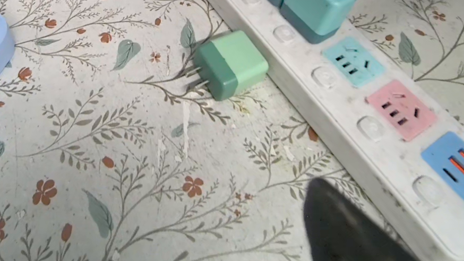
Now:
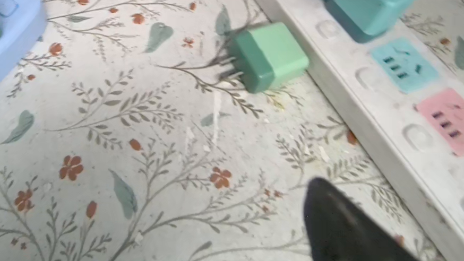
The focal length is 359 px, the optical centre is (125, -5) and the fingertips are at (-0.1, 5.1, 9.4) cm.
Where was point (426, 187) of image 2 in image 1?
[381, 174]
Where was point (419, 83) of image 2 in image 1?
[367, 77]
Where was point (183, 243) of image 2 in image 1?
[160, 256]
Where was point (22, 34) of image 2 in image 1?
out of view
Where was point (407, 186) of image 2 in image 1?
[365, 176]
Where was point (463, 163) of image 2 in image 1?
[411, 147]
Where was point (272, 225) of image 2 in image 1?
[244, 228]
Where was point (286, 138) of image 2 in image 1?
[253, 141]
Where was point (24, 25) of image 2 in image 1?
out of view
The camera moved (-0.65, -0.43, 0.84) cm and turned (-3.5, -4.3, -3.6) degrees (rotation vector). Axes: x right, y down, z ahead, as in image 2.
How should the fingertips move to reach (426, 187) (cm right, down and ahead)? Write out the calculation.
Match in image 1: (381, 174)
Lens distortion: small, but non-square pixels can throw off triangulation
Depth ≈ 21.8 cm
Right of the camera ≈ 18.3 cm
Down from the camera ≈ 10.9 cm
From the fingertips = (right, down, depth) - fingertips = (18.3, 10.9, 21.8) - (-0.1, 5.1, 9.4) = (18.4, 5.8, 12.4) cm
Between the fingers? no
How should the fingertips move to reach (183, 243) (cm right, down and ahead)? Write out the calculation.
Match in image 1: (160, 256)
Lens distortion: small
Without the rotation = (160, 256) rotated by (3.5, 4.3, 3.6) degrees = (170, 228)
Shift in y = 228 - 243 = -15 px
Pixels from centre = 228 - (-5) = 233 px
Depth = (focal length × move down - pixels from centre × move ahead) / shift = (359 × (-0.43) - 233 × 0.84) / (-15) = (-154.37 - 195.72) / (-15) = -350.09 / (-15) = 23.3 cm
Right of the camera ≈ 3.8 cm
Down from the camera ≈ 15.1 cm
From the fingertips = (right, down, depth) - fingertips = (3.8, 15.1, 23.3) - (-0.1, 5.1, 9.4) = (3.9, 10.0, 13.9) cm
Between the fingers? no
